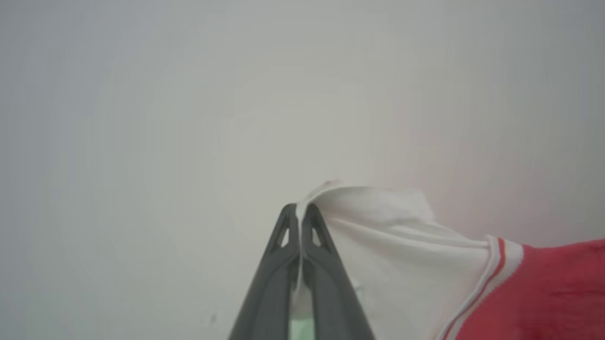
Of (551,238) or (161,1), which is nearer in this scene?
(551,238)

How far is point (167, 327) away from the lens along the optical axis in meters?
0.225

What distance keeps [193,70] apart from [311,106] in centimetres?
14.7

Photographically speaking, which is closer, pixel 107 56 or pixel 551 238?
pixel 551 238

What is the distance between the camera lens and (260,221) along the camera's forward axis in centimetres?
24.5

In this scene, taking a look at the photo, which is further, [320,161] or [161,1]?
[161,1]

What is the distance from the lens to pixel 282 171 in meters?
0.256

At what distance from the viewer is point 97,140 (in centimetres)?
29.9

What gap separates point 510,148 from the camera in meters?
0.247

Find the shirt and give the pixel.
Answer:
(583,306)

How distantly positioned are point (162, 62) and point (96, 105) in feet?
0.298

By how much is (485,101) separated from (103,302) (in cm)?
39.9

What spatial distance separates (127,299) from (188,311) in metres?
0.058

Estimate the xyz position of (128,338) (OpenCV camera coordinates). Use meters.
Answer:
(-0.150, 0.145, 0.226)

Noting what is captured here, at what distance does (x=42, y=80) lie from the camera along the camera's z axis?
30.0cm

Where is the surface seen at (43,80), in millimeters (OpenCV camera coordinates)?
(-302, -105, 300)

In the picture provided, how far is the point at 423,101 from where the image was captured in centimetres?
24.8

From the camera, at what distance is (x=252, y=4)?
0.304m
